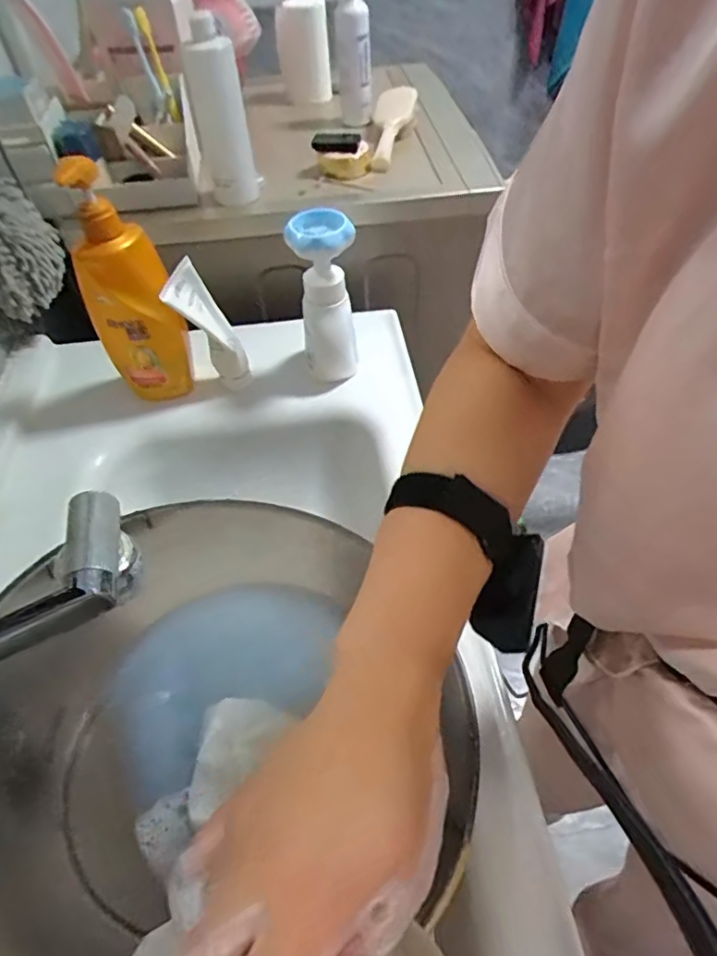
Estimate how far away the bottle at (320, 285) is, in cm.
63.6
